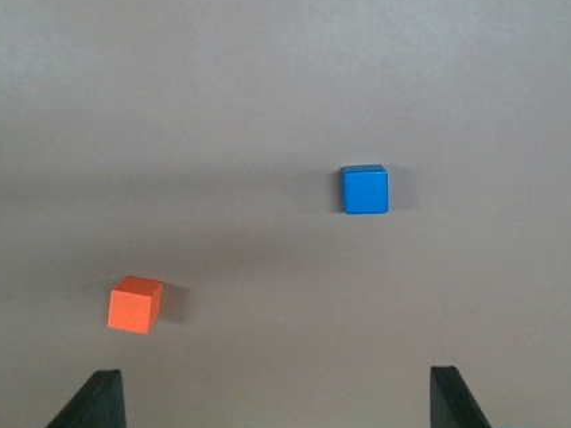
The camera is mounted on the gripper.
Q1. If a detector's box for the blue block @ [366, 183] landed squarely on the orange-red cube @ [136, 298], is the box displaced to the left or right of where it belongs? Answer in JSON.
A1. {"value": "left"}

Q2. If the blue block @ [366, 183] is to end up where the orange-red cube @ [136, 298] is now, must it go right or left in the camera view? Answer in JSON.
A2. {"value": "left"}

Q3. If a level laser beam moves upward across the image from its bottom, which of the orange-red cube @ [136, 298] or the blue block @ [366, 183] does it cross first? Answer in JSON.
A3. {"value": "the orange-red cube"}

